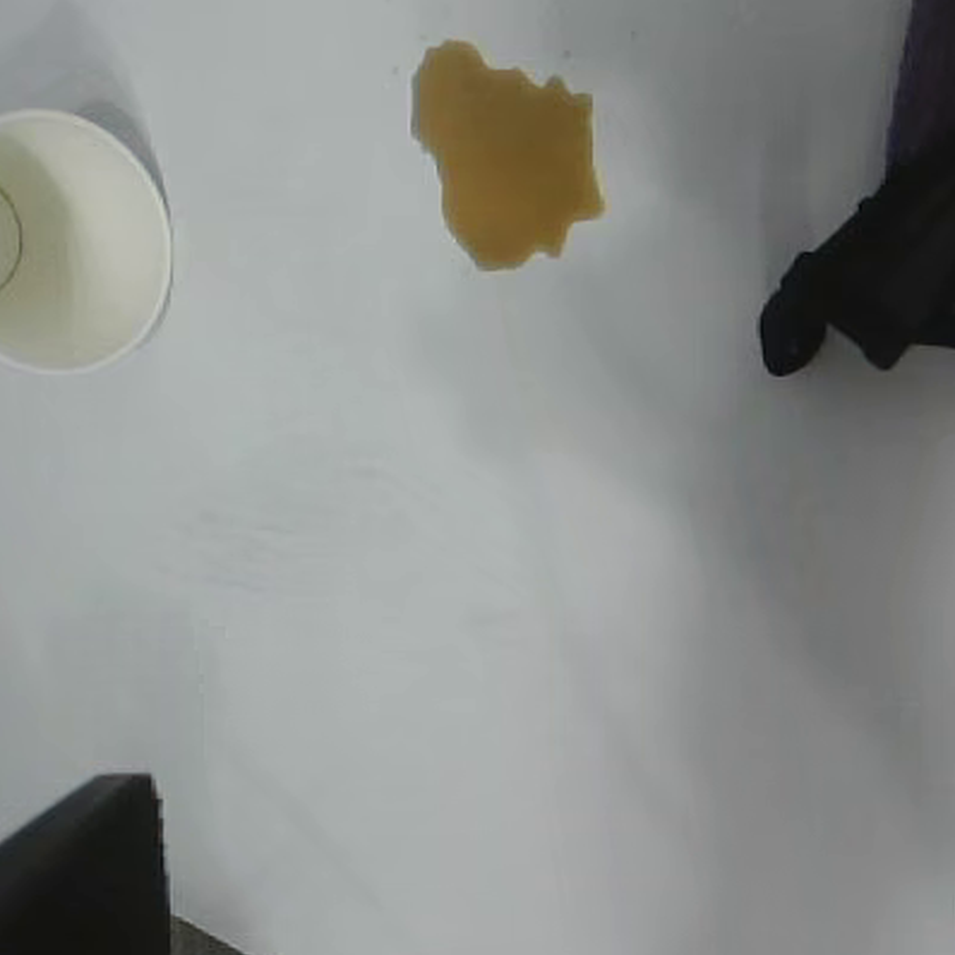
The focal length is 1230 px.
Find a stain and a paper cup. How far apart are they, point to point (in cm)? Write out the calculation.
Stain: at (512, 137), depth ≈ 34.0 cm
Paper cup: at (73, 274), depth ≈ 40.6 cm
Gap in the image plane ≈ 14.8 cm
Depth gap = 40.6 - 34.0 = 6.6 cm
Distance = √(gap in the image plane² + depth gap²) = √(14.8² + 6.6²) = 16.2 cm
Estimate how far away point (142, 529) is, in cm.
47.0
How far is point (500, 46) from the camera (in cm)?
33.8
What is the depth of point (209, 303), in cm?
42.8
